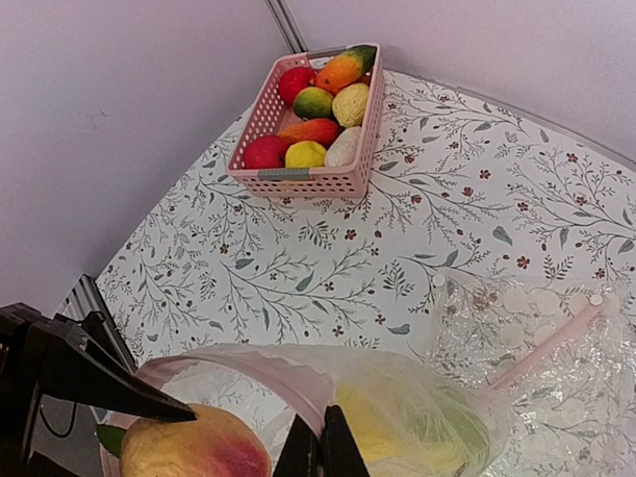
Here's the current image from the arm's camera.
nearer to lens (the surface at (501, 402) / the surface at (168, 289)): the surface at (501, 402)
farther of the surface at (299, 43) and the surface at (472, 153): the surface at (299, 43)
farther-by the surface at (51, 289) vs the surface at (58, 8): 0.229 m
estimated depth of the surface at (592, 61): 0.335 m
